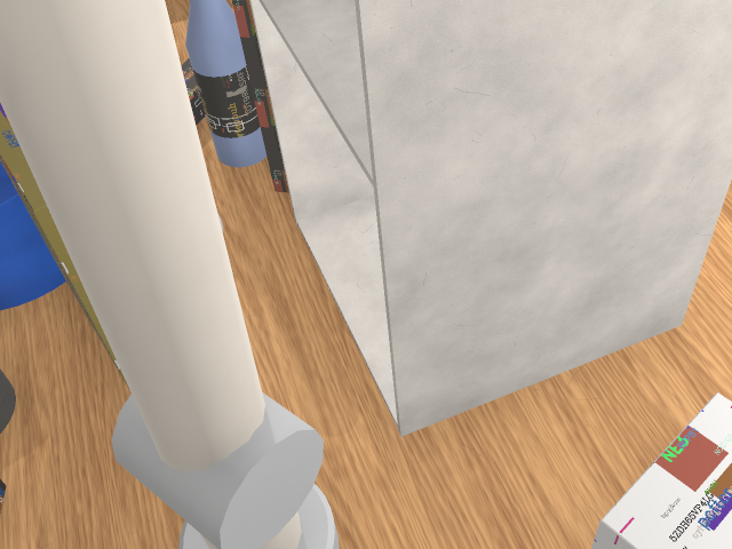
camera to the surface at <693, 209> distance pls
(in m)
0.571 meters.
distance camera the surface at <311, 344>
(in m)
0.705 meters.
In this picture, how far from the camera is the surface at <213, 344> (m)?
0.366 meters.
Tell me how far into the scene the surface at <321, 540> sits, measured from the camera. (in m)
0.552 meters.
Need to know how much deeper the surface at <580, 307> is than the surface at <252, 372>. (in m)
0.191 meters.
